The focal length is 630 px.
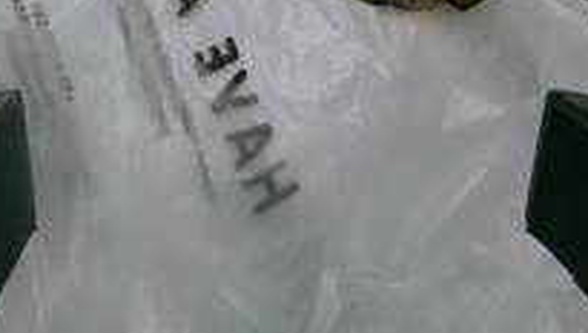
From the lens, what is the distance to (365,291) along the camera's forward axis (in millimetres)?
160

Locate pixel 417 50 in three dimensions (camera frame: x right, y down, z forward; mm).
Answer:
(37, -35, 188)

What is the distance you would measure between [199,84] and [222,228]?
4.3cm

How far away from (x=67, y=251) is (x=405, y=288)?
0.085 meters

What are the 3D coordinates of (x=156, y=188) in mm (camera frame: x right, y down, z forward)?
(-36, 5, 163)

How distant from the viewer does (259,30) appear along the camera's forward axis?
0.186m

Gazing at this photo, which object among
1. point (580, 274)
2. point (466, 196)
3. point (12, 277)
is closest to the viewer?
point (580, 274)

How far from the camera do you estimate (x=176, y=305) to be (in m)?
0.154

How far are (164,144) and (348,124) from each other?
5.1cm

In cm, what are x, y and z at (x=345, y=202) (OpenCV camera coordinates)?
(1.3, 0.9, 16.8)

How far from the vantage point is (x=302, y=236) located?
6.44 inches

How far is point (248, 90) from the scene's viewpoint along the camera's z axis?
17.8 centimetres

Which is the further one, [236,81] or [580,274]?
[236,81]

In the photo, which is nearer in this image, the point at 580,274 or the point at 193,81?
the point at 580,274

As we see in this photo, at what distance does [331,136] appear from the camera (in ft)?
0.574

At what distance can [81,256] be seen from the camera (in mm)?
155

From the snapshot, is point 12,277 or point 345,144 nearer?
point 12,277

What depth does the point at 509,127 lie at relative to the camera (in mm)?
178

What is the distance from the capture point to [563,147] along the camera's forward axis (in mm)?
92

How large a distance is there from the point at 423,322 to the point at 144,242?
7.1 centimetres

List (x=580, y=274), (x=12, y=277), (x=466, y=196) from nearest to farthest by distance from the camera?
(x=580, y=274) < (x=12, y=277) < (x=466, y=196)

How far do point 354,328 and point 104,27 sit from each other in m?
0.109

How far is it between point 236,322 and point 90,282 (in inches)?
1.47
